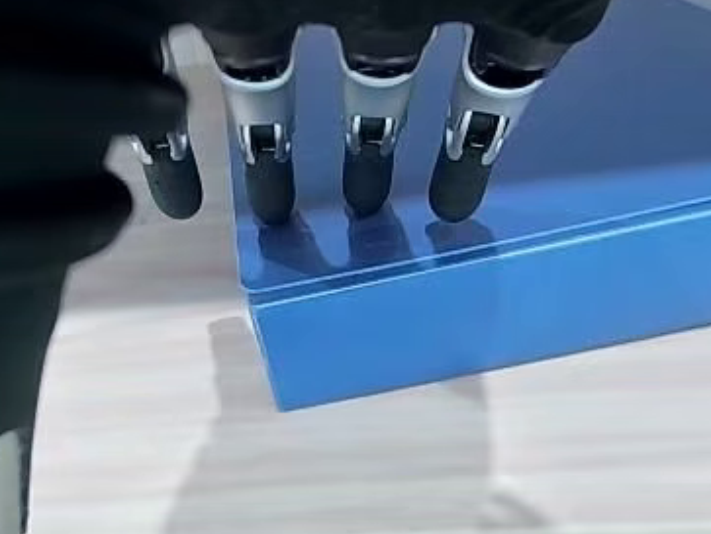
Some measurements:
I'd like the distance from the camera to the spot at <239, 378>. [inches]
Approx. 7.6 inches.
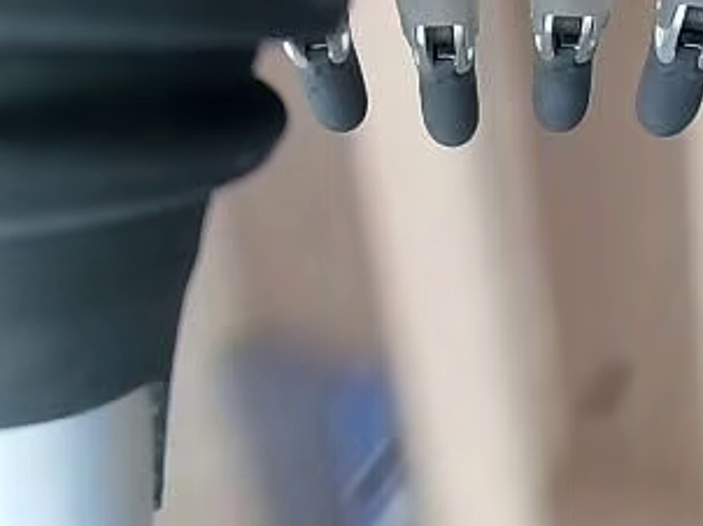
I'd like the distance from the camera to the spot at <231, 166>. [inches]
Approx. 2.8 inches.
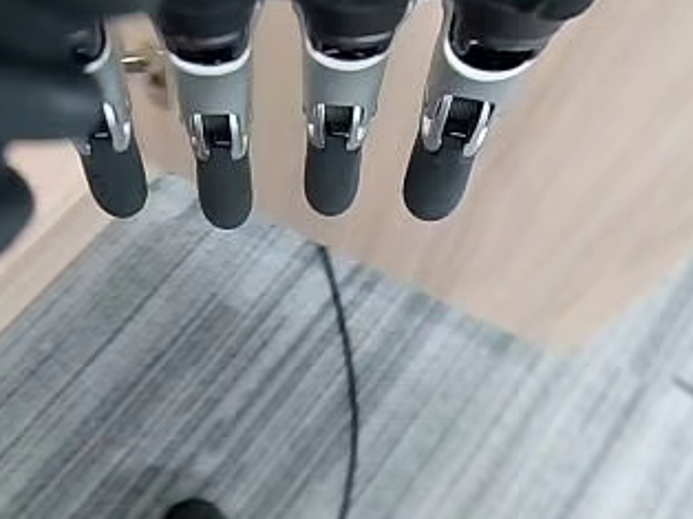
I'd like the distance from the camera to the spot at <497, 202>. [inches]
Approx. 20.5 inches.
